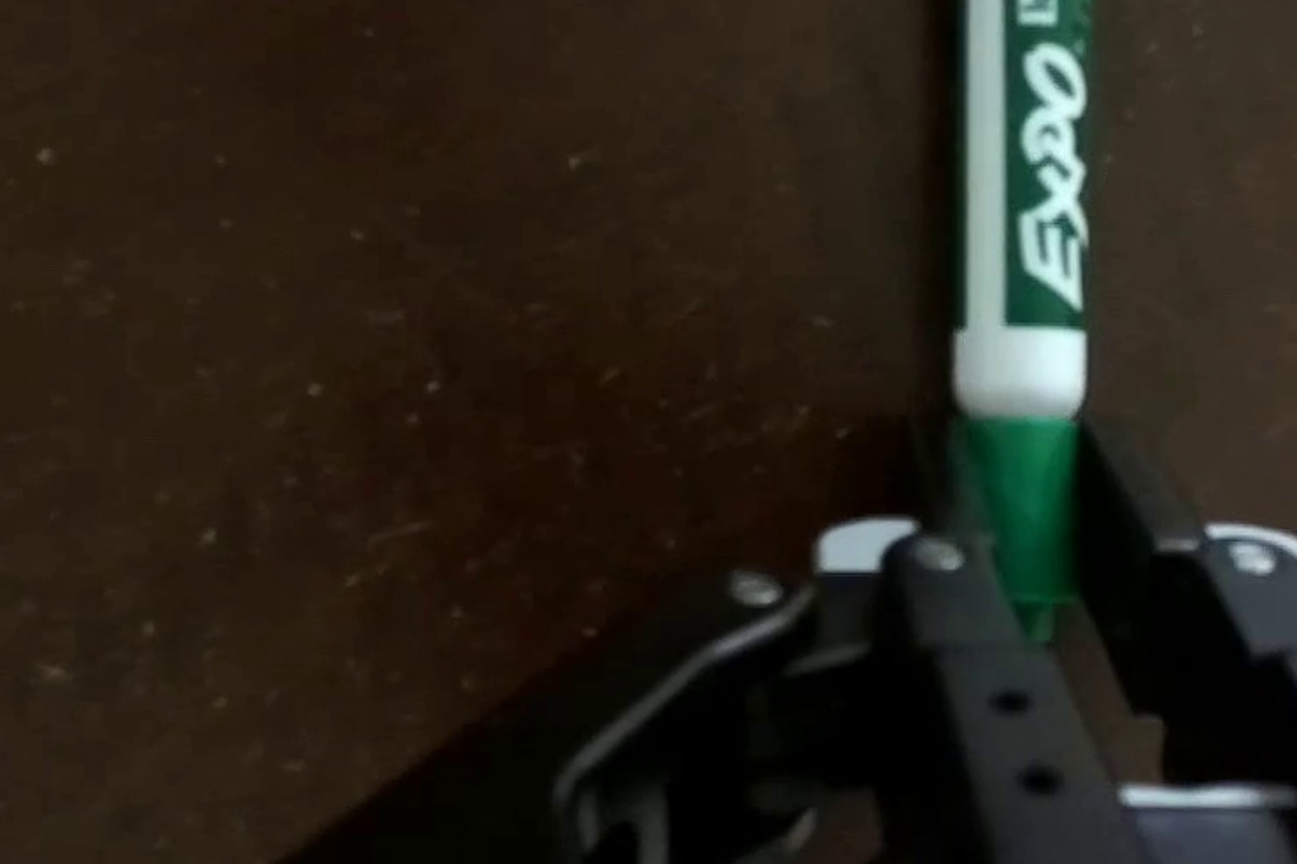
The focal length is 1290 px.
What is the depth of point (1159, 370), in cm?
18.4
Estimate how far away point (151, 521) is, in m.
0.166
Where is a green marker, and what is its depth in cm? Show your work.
Location: (1036, 155)
Opposite edges: (958, 176), (1088, 178)
Span in the image = sqrt((1088 - 958)**2 + (178 - 176)**2) = 130 px
True span ~ 1.7 cm
Depth = focal length * true span / span in the image = 1290 * 1.7 / 130 = 16.9 cm
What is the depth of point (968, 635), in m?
0.110
